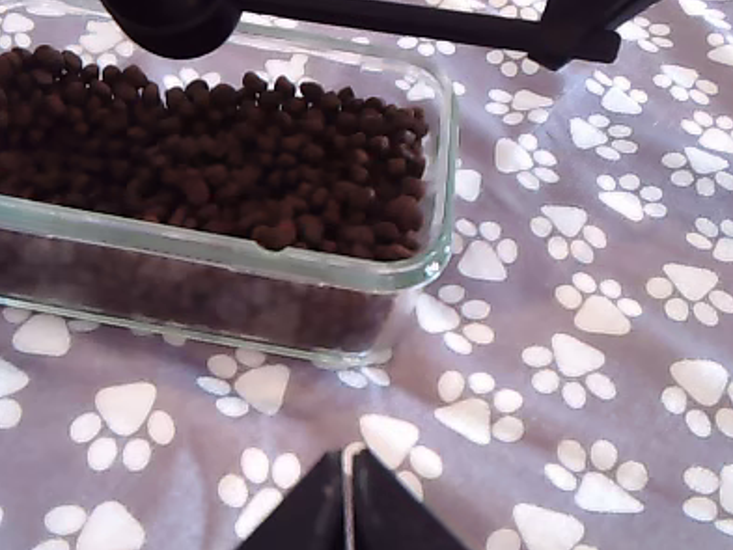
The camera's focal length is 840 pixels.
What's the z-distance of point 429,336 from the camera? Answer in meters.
Maybe 0.314 meters.
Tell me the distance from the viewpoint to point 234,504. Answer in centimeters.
The camera is 25.8 centimeters from point 234,504.
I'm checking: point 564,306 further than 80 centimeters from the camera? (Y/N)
N
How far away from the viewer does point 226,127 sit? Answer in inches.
The depth is 12.6 inches.
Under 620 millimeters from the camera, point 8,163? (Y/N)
Y
